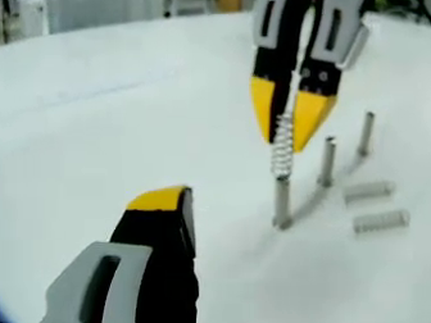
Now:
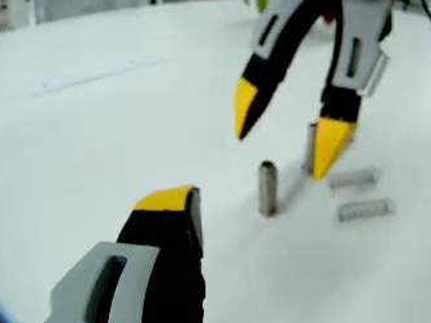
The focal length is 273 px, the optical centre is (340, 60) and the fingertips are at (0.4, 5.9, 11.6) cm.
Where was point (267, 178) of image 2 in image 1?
[282, 191]
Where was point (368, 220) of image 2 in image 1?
[383, 231]
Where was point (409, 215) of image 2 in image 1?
[423, 227]
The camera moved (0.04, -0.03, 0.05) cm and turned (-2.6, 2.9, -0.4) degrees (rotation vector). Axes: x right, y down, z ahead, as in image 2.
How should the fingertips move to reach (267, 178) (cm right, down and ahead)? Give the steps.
Same point in image 1: (282, 191)
Lens distortion: too large to triangulate
Estimated depth ~ 18.9 cm
Right of the camera ~ -5.6 cm
Down from the camera ~ 9.0 cm
From the fingertips = (right, down, depth) - fingertips = (-5.6, 9.0, 18.9) - (0.4, 5.9, 11.6) = (-6.0, 3.1, 7.3) cm
Is that point where the fingertips would close? no
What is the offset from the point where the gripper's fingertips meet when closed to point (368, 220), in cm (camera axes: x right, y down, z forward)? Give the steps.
Same point in image 1: (383, 231)
Lens distortion: too large to triangulate
Estimated depth ~ 21.9 cm
Right of the camera ~ 2.5 cm
Down from the camera ~ 14.6 cm
From the fingertips = (right, down, depth) - fingertips = (2.5, 14.6, 21.9) - (0.4, 5.9, 11.6) = (2.1, 8.7, 10.3) cm
Is that point where the fingertips would close? no
